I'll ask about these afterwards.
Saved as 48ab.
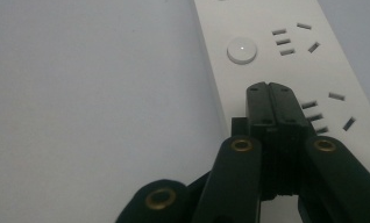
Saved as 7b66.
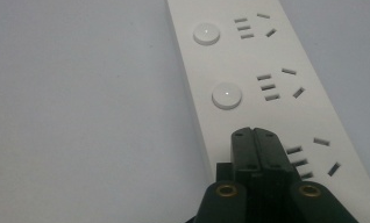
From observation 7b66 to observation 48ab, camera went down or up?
Down
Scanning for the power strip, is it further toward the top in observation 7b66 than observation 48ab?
No
